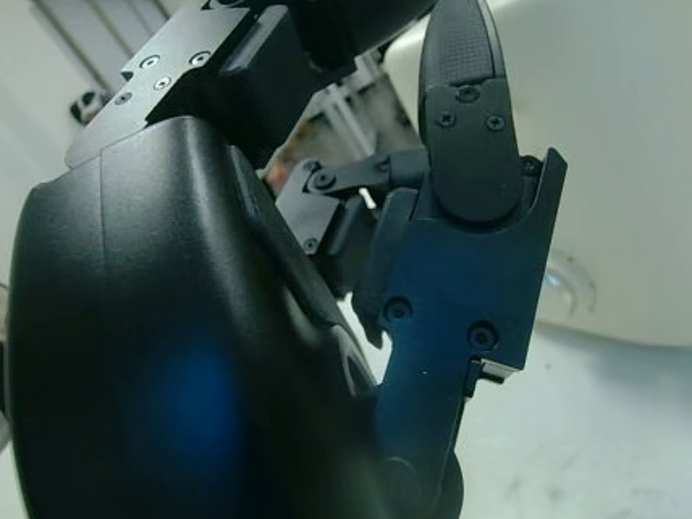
What's the range from the camera to the spot at pixel [511, 508]?
22.5 centimeters
What's the range from the camera to the spot at pixel [508, 487]?
23.4 centimeters
What's the range from the camera to the spot at pixel [435, 235]?
7.9 centimeters
What's the range from the camera to the spot at pixel [662, 374]?
23.6 centimeters
